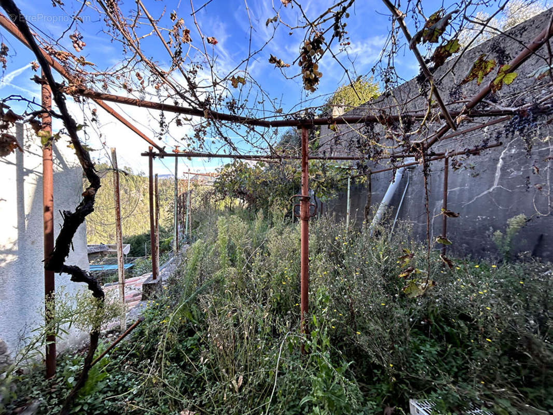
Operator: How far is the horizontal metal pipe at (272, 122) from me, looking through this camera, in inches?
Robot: 82 inches.
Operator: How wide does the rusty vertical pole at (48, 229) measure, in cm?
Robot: 7 centimeters.
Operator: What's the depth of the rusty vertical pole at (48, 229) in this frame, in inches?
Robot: 79 inches.
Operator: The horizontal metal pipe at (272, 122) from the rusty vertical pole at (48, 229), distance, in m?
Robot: 1.94 meters.
